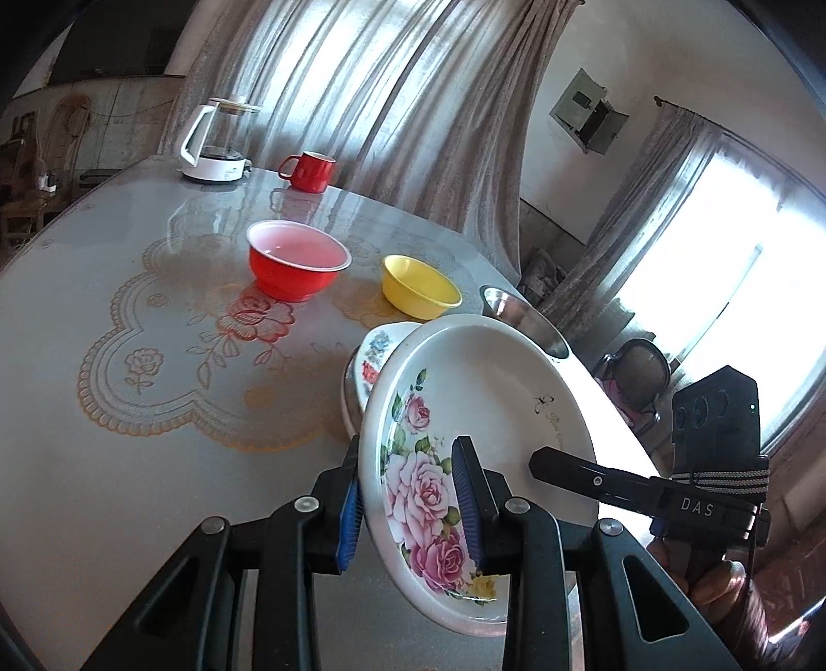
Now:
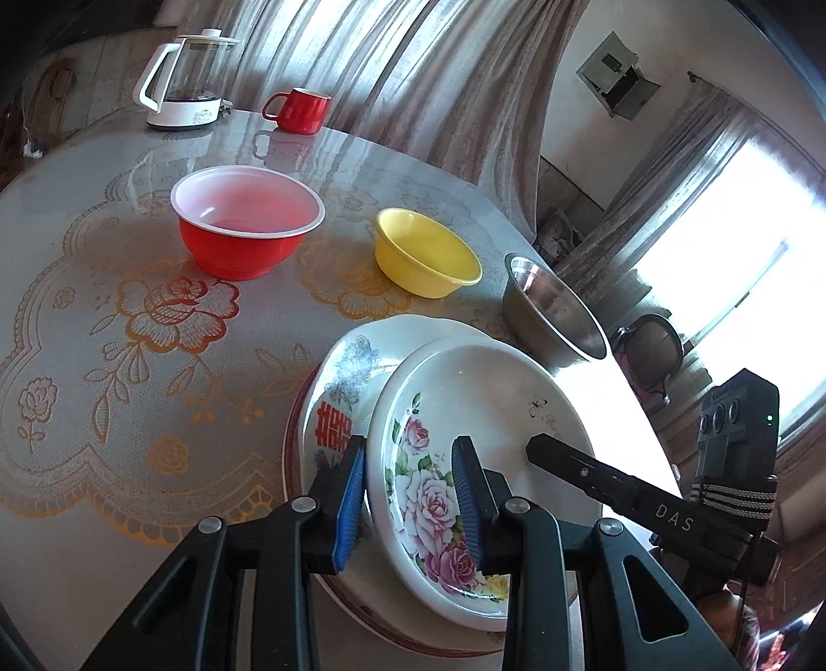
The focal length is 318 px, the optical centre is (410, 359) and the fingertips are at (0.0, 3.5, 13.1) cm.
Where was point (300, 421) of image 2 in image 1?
[346, 381]
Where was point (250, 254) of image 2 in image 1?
[302, 281]
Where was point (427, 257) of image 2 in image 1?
[421, 289]
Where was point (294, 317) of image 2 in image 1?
[333, 326]
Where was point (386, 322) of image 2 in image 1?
[397, 324]
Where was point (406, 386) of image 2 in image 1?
[412, 360]
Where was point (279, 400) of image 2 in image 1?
[330, 371]
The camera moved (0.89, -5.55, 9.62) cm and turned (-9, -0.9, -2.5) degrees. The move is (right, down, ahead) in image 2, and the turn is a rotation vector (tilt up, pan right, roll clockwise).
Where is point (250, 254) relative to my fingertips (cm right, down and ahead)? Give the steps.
In image 1: (302, 281)
Lens distortion: too large to triangulate
Estimated depth ≈ 16.8 cm
Right of the camera ≈ -9.8 cm
Down from the camera ≈ -6.4 cm
Offset = (right, down, depth) - fingertips = (-9.8, -6.4, 16.8) - (0.0, 3.5, 13.1) = (-9.8, -9.9, 3.7) cm
Between the fingers? no
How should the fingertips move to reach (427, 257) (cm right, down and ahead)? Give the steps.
In image 1: (421, 289)
Lens distortion: too large to triangulate
Estimated depth ≈ 32.5 cm
Right of the camera ≈ 1.8 cm
Down from the camera ≈ -10.9 cm
Offset = (right, down, depth) - fingertips = (1.8, -10.9, 32.5) - (0.0, 3.5, 13.1) = (1.8, -14.4, 19.4) cm
Between the fingers? no
